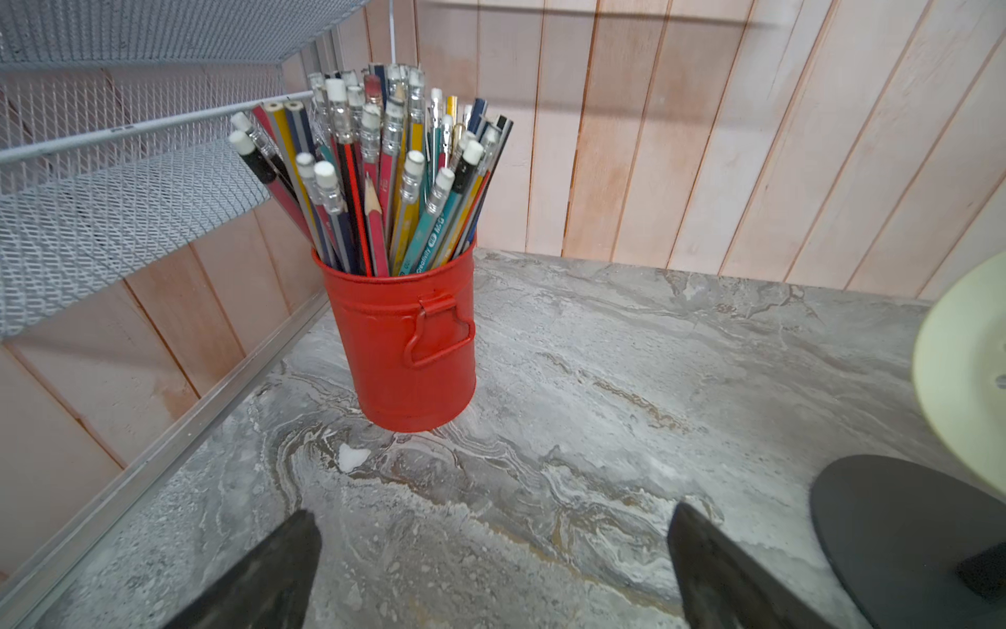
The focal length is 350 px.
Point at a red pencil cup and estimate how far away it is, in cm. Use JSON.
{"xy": [403, 320], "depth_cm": 18.4}
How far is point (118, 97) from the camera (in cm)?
21.8
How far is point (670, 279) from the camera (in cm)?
39.7
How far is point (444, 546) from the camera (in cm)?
18.4
